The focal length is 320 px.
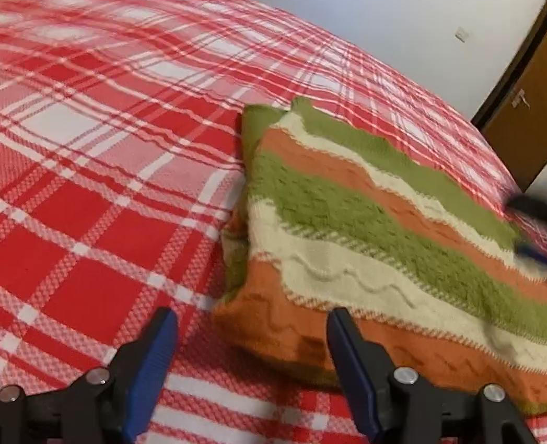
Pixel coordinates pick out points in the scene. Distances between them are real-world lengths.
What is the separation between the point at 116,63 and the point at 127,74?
1.11 inches

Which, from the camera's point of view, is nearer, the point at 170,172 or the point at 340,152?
the point at 170,172

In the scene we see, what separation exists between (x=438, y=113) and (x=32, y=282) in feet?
3.321

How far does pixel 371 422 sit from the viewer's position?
0.066 m

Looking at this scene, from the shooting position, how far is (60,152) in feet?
0.526

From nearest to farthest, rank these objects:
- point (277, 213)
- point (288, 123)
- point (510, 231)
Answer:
point (277, 213) < point (288, 123) < point (510, 231)

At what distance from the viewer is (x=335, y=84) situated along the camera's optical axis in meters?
0.491

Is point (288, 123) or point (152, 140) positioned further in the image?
point (288, 123)

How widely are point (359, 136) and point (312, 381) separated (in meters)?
0.258

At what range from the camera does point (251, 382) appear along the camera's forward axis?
4.65 inches

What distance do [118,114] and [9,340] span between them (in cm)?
18.3

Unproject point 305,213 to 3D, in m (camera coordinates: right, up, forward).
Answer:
(0.017, 0.005, 0.169)

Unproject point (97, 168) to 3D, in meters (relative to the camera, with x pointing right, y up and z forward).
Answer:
(-0.102, 0.032, 0.166)

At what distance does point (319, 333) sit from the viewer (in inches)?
5.19

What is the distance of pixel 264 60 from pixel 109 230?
409 millimetres

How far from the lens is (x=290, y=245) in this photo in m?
0.155

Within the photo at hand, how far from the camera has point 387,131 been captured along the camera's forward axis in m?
0.426

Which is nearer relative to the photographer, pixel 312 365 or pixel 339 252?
pixel 312 365

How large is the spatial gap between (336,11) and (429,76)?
81.5 centimetres

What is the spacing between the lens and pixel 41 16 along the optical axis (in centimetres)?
31.4

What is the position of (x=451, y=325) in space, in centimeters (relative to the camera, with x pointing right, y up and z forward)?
(11.4, -6.4, 17.3)

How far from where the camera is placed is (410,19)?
1751 millimetres

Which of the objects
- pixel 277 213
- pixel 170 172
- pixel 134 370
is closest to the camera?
pixel 134 370
